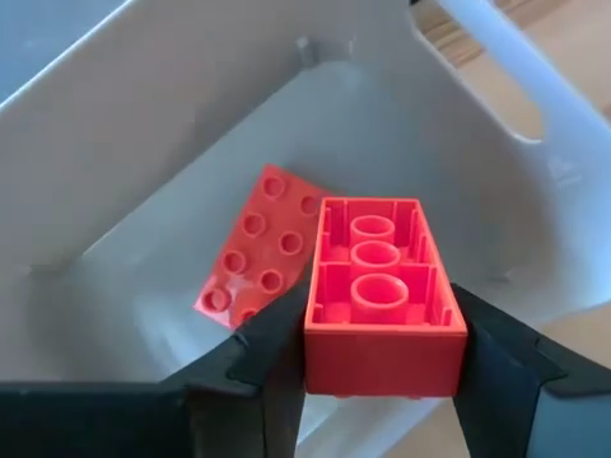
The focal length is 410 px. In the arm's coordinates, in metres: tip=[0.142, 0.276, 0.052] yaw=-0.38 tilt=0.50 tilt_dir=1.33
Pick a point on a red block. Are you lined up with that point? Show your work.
Red block: pixel (382, 299)
Going straight down, the gripper lands at: (378, 304)
Gap right in the picture ≈ 0.001 m
Gap up in the picture ≈ 0.001 m
Picture right, in the arm's axes = (cos(yaw), sin(yaw)) = (cos(-0.38), sin(-0.38)) = (0.929, -0.371)
Picture up, in the arm's axes = (-sin(yaw), cos(yaw)) = (0.371, 0.929)
Move = gap right · picture right + gap up · picture up = 0.001 · (0.929, -0.371) + 0.001 · (0.371, 0.929) = (0.001, 0.001) m
Target = tip + move = (0.142, 0.276) + (0.001, 0.001) = (0.143, 0.277) m
Distance to move = √(0.001² + 0.001²) = 0.001 m
Lined up (within 0.02 m)? 0.001 < 0.02, so yes
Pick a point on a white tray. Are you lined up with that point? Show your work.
White tray: pixel (567, 167)
Going straight down, the gripper lands at: (378, 304)
Gap right in the picture ≈ 0.054 m
Gap up in the picture ≈ 0.038 m
Picture right, in the arm's axes = (cos(yaw), sin(yaw)) = (cos(-0.38), sin(-0.38)) = (0.929, -0.371)
Picture up, in the arm's axes = (-sin(yaw), cos(yaw)) = (0.371, 0.929)
Move = gap right · picture right + gap up · picture up = 0.054 · (0.929, -0.371) + 0.038 · (0.371, 0.929) = (0.064, 0.015) m
Target = tip + move = (0.142, 0.276) + (0.064, 0.015) = (0.206, 0.291) m
Distance to move = √(0.064² + 0.015²) = 0.066 m
Lined up (within 0.02 m)? 0.066 ≥ 0.02, so no
